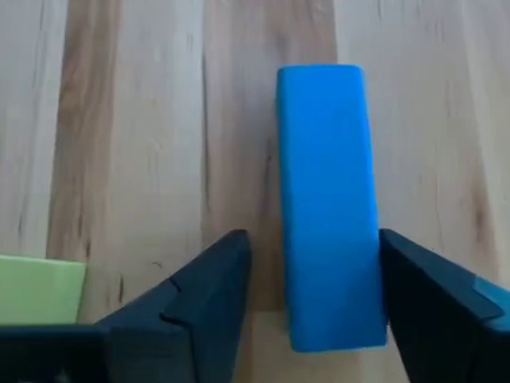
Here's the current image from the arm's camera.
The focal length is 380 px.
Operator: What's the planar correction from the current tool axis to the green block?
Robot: Left by 77 millimetres, down by 1 millimetre.
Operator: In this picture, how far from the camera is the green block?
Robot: 91 millimetres.
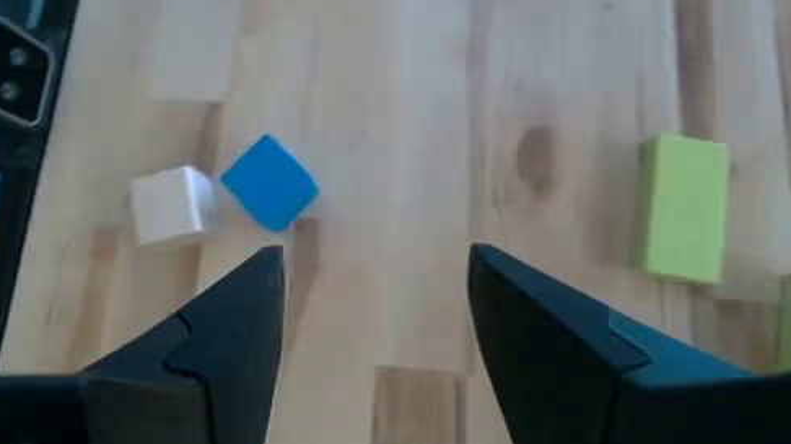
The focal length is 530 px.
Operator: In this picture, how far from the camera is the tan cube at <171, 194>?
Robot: 232 millimetres.
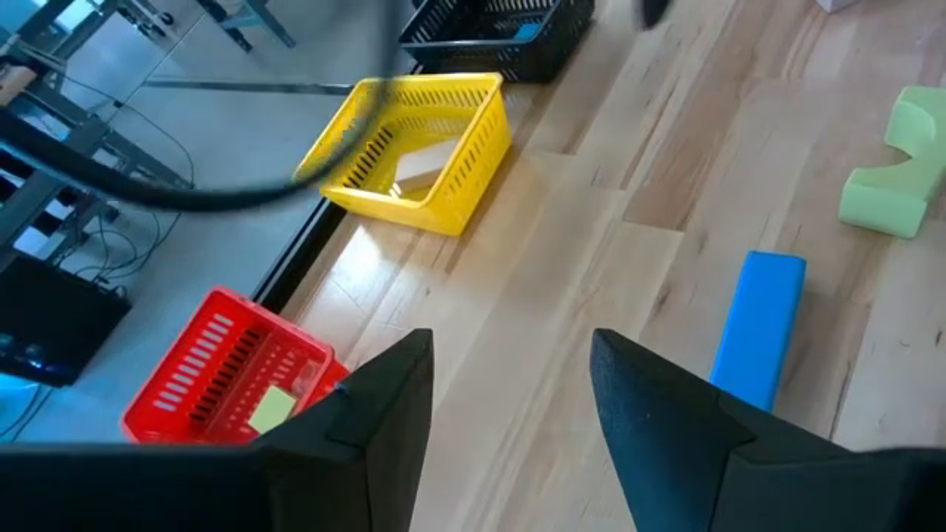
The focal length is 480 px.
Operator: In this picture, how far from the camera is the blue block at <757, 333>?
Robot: 210 millimetres.
